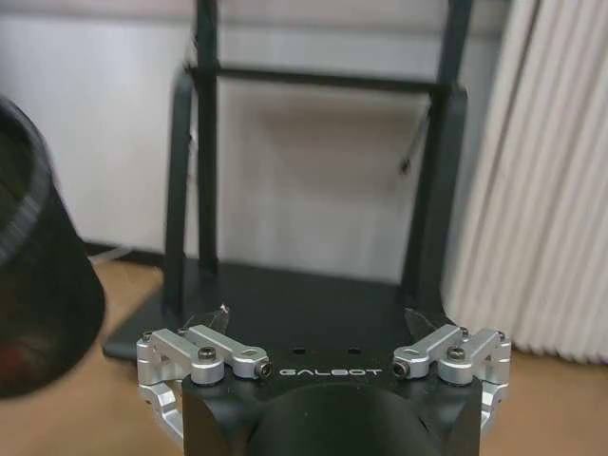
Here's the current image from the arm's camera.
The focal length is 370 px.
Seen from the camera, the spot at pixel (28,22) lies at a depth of 991 millimetres.
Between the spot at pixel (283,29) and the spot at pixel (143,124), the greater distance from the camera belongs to the spot at pixel (143,124).
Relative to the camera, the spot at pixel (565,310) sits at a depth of 822 millimetres.
